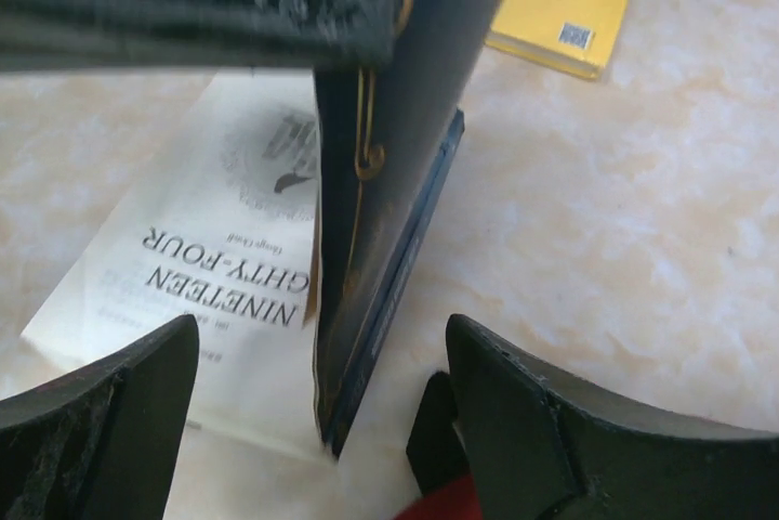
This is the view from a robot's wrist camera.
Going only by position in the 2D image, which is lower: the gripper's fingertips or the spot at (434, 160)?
The gripper's fingertips
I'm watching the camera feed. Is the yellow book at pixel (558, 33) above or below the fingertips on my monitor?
Above
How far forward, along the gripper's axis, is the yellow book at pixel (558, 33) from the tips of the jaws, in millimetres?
Roughly 234 millimetres
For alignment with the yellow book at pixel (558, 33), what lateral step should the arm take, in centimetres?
Right 15.3 centimetres
